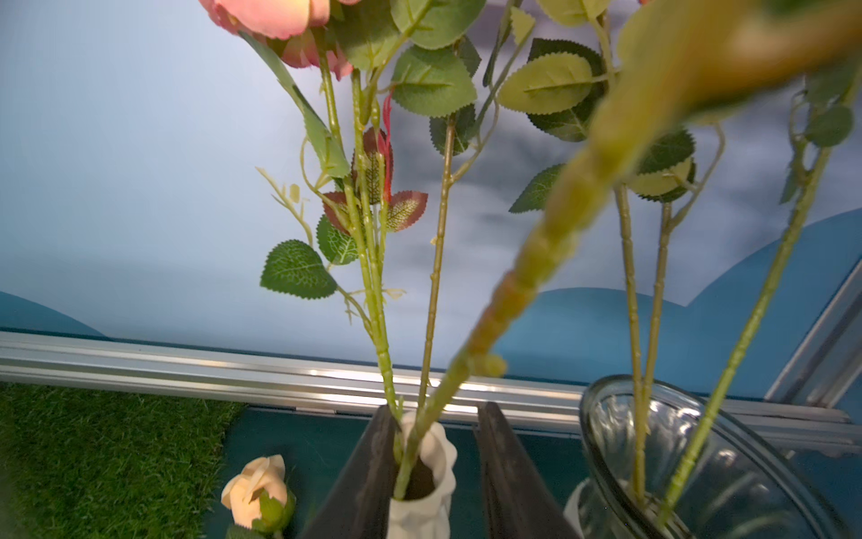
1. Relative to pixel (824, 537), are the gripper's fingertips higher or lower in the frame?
Higher
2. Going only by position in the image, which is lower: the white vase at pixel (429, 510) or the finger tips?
The white vase at pixel (429, 510)
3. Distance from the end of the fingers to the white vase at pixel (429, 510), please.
About 84 millimeters
